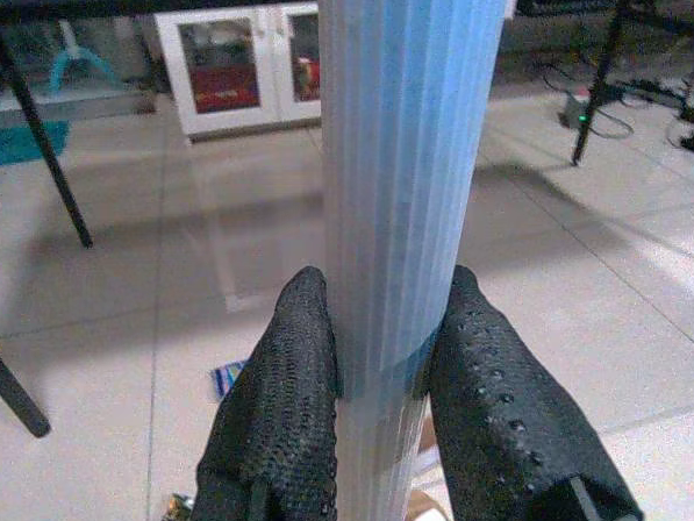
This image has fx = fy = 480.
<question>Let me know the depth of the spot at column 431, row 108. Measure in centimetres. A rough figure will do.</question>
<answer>6 cm.</answer>
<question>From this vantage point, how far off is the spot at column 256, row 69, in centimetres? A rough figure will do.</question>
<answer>160 cm.</answer>
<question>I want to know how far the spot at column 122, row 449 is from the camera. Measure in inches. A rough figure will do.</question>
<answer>33 in.</answer>
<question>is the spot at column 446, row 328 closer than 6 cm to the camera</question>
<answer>No.</answer>
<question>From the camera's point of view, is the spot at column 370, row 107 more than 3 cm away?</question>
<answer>Yes.</answer>
